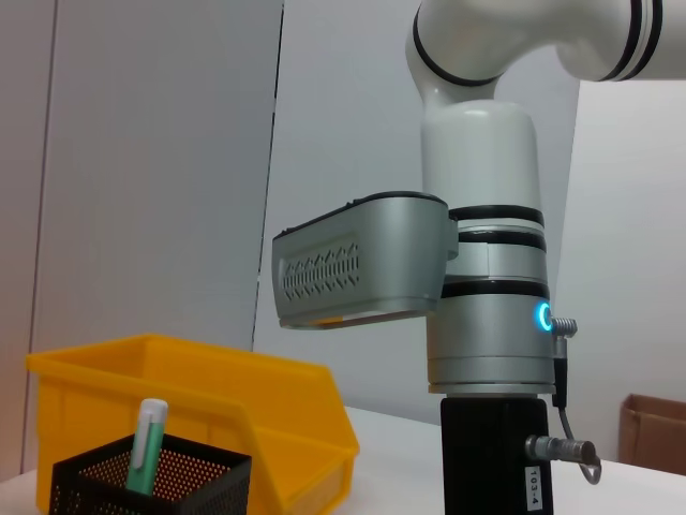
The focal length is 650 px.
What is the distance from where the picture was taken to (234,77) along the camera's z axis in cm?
82.2

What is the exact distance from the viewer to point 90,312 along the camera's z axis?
2.035 feet

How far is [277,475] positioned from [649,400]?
2.32m

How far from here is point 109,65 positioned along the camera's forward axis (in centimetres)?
61.4

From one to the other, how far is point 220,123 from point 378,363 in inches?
14.70

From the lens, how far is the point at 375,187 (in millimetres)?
880

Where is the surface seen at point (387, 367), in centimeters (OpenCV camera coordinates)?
(6.9, 14.3, 87.6)

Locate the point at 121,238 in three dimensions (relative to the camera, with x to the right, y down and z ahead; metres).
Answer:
(-0.213, -0.022, 0.651)

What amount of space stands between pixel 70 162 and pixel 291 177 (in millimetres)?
383

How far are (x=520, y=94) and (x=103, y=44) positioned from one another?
49.4 cm

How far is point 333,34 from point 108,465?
702 millimetres

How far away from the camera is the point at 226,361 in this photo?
56.7 cm

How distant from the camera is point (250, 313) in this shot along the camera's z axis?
920mm

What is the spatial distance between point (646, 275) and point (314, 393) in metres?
2.29

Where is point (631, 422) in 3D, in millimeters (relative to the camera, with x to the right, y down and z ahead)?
(1059, 578, 2361)

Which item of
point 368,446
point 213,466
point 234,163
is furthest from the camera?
point 234,163

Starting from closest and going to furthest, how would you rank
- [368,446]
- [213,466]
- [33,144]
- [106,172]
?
[213,466] → [33,144] → [106,172] → [368,446]

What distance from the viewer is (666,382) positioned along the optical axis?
2.48 metres

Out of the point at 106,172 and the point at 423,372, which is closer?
the point at 106,172

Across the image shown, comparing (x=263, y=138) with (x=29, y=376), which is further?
(x=263, y=138)

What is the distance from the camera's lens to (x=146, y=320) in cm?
70.2

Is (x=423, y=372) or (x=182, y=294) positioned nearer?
(x=182, y=294)

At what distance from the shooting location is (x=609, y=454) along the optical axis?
8.337 feet
